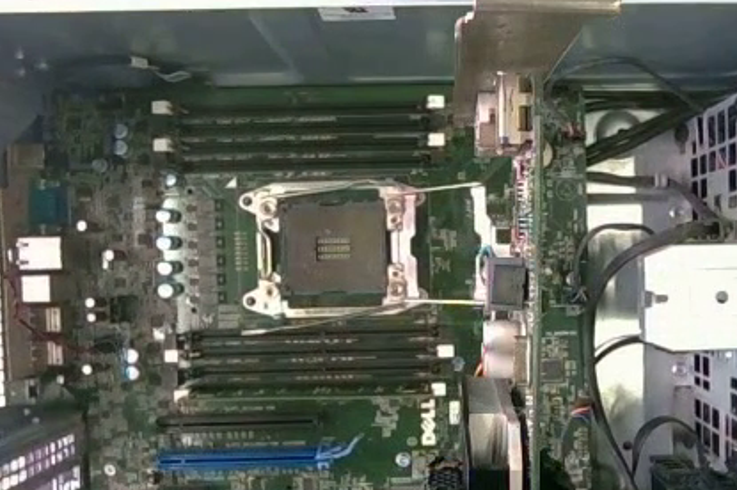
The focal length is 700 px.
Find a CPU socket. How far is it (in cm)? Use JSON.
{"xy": [336, 252], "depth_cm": 39.1}
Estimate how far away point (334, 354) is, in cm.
39.2
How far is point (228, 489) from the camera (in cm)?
39.5
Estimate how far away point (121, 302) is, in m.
0.386
